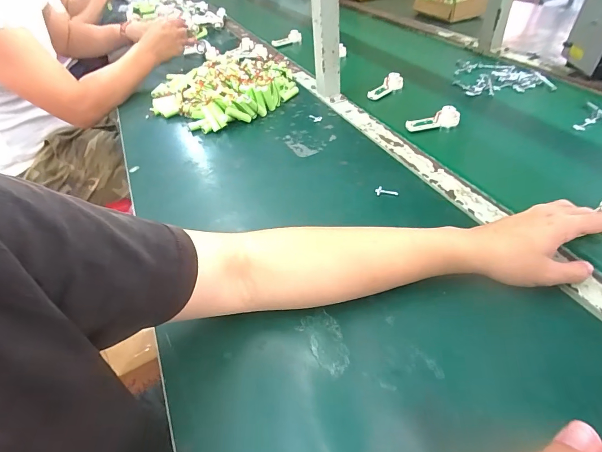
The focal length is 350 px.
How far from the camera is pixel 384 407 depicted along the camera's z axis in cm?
30.0

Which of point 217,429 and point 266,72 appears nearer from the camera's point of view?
point 217,429

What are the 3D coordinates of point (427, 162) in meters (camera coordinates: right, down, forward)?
(0.198, -0.100, 0.549)

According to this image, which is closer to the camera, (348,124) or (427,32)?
(348,124)

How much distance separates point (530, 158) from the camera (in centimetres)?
56.0

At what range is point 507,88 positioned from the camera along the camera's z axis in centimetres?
72.0

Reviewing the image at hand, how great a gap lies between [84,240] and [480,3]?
127.1cm

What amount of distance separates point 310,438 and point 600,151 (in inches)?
23.60

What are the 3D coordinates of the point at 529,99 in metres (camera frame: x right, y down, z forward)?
(0.448, -0.248, 0.687)

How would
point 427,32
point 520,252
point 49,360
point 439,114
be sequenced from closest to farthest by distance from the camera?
point 49,360
point 520,252
point 439,114
point 427,32

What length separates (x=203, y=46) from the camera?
3.236 ft

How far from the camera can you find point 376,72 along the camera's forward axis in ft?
3.03

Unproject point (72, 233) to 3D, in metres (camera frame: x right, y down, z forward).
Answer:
(-0.145, 0.005, 0.222)

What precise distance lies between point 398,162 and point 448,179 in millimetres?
79

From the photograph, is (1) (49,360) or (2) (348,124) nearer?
(1) (49,360)

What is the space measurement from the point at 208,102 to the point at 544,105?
0.64 m

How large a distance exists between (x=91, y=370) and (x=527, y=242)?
15.53 inches

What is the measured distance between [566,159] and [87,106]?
920mm

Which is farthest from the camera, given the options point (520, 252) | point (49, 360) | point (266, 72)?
point (266, 72)

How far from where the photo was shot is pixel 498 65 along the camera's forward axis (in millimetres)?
798

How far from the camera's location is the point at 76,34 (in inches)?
40.61

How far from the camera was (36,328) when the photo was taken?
0.679 ft

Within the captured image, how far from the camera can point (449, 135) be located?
0.63m
